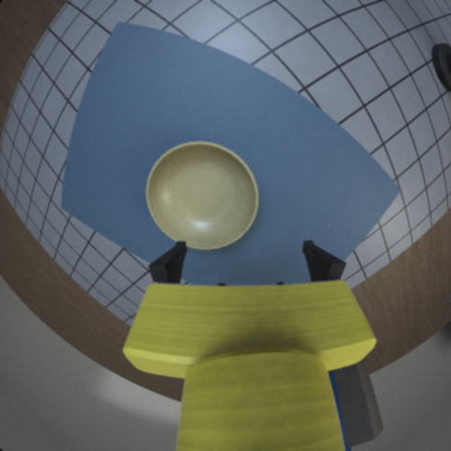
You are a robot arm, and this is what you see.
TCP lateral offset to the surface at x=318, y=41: Right by 3.6 inches.
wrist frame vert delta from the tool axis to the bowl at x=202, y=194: Up by 0.3 inches.
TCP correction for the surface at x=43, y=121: Left by 13.1 inches, up by 6.1 inches.
